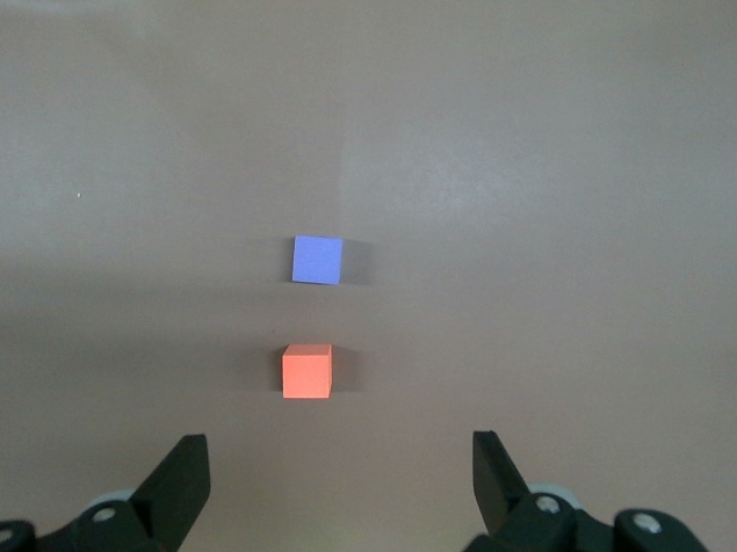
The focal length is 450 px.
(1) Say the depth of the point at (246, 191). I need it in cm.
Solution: 64.0 cm
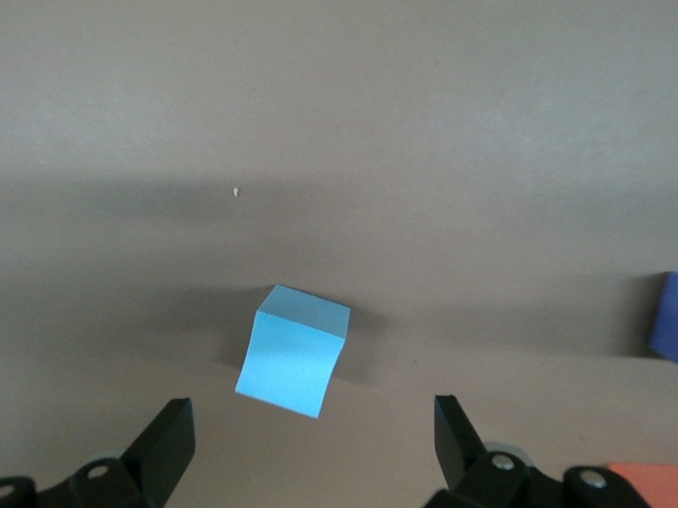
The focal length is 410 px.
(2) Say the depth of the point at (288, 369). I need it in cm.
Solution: 25.9 cm
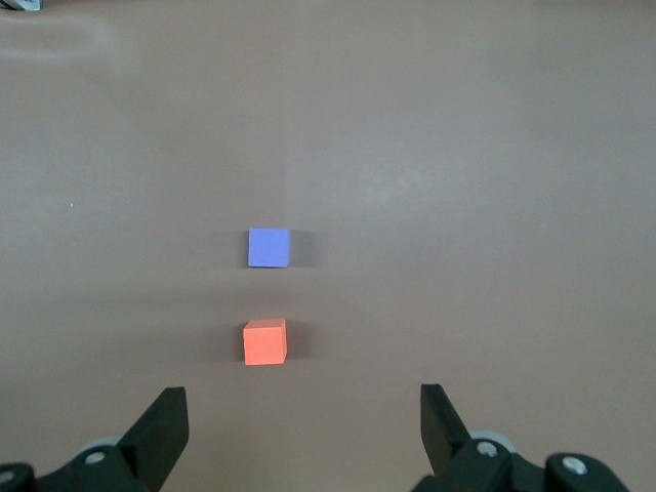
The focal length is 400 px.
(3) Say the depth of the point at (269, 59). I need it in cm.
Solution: 67.0 cm
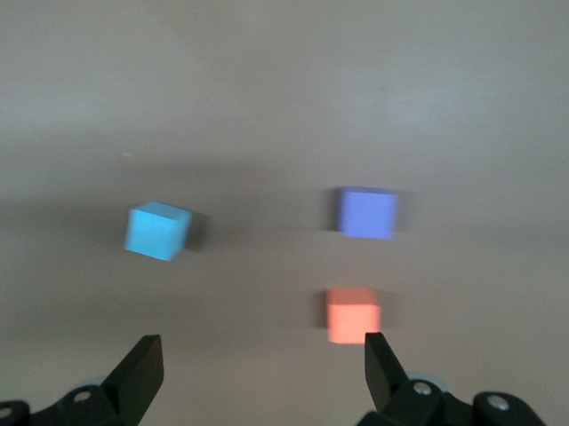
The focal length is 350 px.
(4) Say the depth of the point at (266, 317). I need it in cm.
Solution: 56.3 cm
